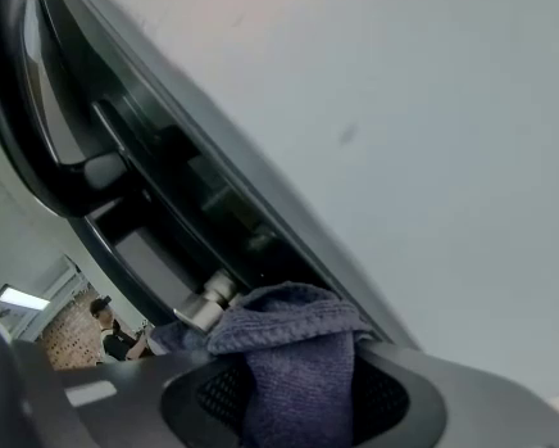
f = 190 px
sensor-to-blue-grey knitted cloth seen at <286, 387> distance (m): 0.067
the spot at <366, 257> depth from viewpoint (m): 0.073
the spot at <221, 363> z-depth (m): 0.067
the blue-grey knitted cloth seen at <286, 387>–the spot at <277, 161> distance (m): 0.094
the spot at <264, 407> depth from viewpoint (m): 0.068
